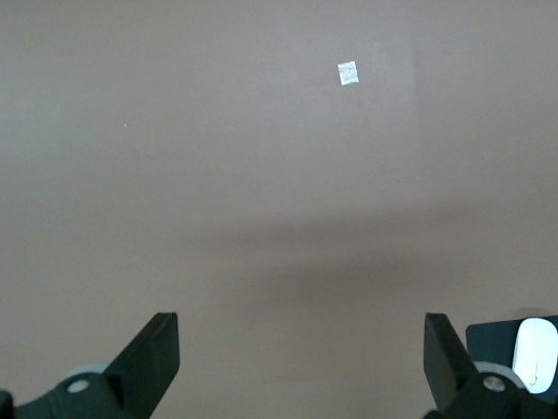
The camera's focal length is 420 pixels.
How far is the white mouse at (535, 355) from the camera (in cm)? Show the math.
True size ≈ 6.3 cm
Edges: (514, 352), (557, 359)
Size in pixels = √((557 - 514)² + (359 - 352)²) = 44 px
Depth = focal length · true size / size in pixels = 420 · 6.3 / 44 = 60.1 cm
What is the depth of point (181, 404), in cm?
62.8
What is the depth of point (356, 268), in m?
0.603
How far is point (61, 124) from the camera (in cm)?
59.8
